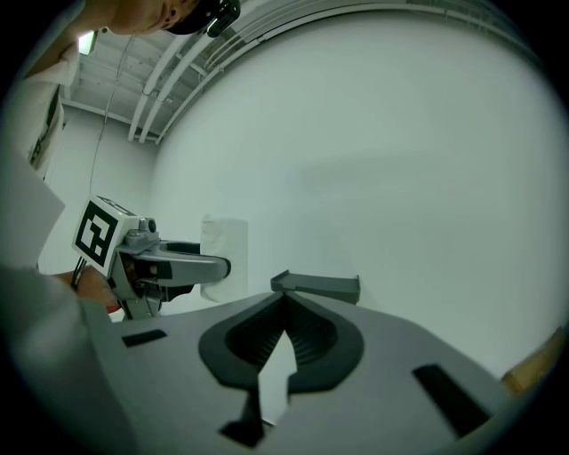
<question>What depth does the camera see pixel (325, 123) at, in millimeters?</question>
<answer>313 mm</answer>
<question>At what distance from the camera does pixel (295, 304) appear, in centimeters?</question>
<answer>8.4 cm</answer>
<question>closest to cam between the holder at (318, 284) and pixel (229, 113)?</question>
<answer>the holder at (318, 284)</answer>
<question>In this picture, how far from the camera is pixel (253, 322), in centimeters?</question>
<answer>6.4 cm</answer>
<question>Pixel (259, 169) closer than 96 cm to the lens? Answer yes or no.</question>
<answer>yes</answer>
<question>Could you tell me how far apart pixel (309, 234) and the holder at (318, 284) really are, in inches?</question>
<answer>4.8 in</answer>
